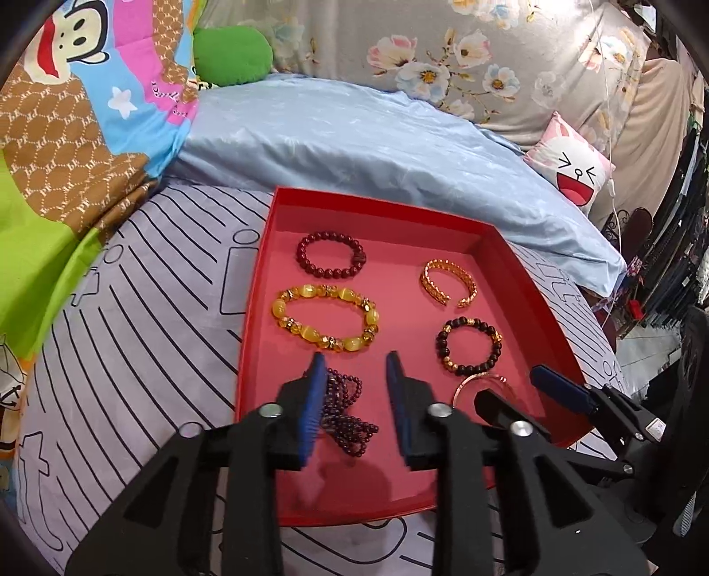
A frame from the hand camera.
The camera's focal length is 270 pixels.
How far would I have to move to get from the spot at pixel (462,218) to the spot at pixel (202,409) in a straight line? (in centimetres) No need to be exact.
29
What's the depth of the spot at pixel (462,218) in this frame? (in centimetres) No need to be exact.
27
Camera-to-spot at pixel (352,469) range? (in centimetres) No need to be exact.
13
From this vantage point, how far off is the spot at pixel (468,386)? (in centimetres) No need to be exact.
19
